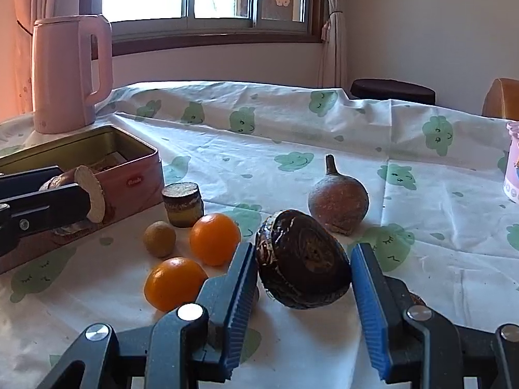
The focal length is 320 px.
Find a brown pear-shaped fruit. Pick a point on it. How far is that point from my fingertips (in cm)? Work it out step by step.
Where the fingertips would meet: pixel (303, 257), depth ≈ 12.9 cm
Brown pear-shaped fruit: pixel (339, 201), depth ≈ 24.1 cm
Forward = object depth - fingertip depth = 24.1 - 12.9 = 11.2 cm
Right of the fingertips ≈ 2.8 cm
Down from the fingertips ≈ -1.2 cm
Total distance = sqrt(forward^2 + right^2 + down^2) = sqrt(11.2^2 + 2.8^2 + (-1.2)^2) = 11.6 cm
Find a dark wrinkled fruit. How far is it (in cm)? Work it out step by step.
Location: (302, 264)
Edge pixels: (261, 225), (336, 300)
Span in pixels = sqrt((336 - 261)^2 + (300 - 225)^2) = 106 px
True span ≈ 3.9 cm
Depth = focal length * true span / span in pixels = 320 * 3.9 / 106 = 11.8 cm
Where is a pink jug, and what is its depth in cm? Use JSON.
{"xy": [63, 98], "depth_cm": 44.9}
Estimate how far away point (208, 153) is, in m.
0.40
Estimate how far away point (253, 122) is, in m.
0.47
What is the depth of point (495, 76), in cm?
198.7
